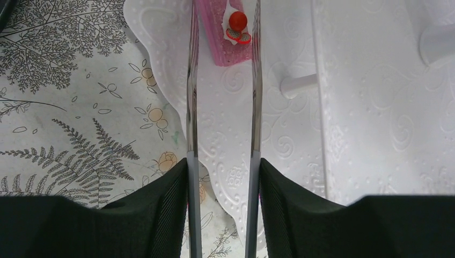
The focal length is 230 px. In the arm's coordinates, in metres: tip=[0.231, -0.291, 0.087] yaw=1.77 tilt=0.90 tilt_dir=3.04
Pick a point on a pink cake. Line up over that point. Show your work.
Pink cake: pixel (229, 54)
Spot straight below the gripper: (200, 149)
Error right in the image ≈ 0.019 m
Error up in the image ≈ 0.082 m
Image right, in the arm's axes = (cos(yaw), sin(yaw)) = (cos(1.77), sin(1.77)) = (-0.198, 0.980)
Image up, in the arm's axes = (-sin(yaw), cos(yaw)) = (-0.980, -0.198)
Move = error right * image right + error up * image up = 0.019 * (-0.198, 0.980) + 0.082 * (-0.980, -0.198) = (-0.084, 0.002) m
Target = tip + move = (0.231, -0.291) + (-0.084, 0.002) = (0.147, -0.289) m
Length of the move = sqrt((-0.084)^2 + 0.002^2) = 0.084 m
Lined up before moving (within 0.02 m)? 0.084 >= 0.02, so no
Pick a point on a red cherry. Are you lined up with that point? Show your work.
Red cherry: pixel (237, 19)
Spot straight below the gripper: (200, 149)
Error right in the image ≈ 0.019 m
Error up in the image ≈ 0.103 m
Image right, in the arm's axes = (cos(yaw), sin(yaw)) = (cos(1.77), sin(1.77)) = (-0.198, 0.980)
Image up, in the arm's axes = (-sin(yaw), cos(yaw)) = (-0.980, -0.198)
Move = error right * image right + error up * image up = 0.019 * (-0.198, 0.980) + 0.103 * (-0.980, -0.198) = (-0.105, -0.002) m
Target = tip + move = (0.231, -0.291) + (-0.105, -0.002) = (0.126, -0.293) m
Length of the move = sqrt((-0.105)^2 + (-0.002)^2) = 0.105 m
Lined up (within 0.02 m)? 0.105 >= 0.02, so no
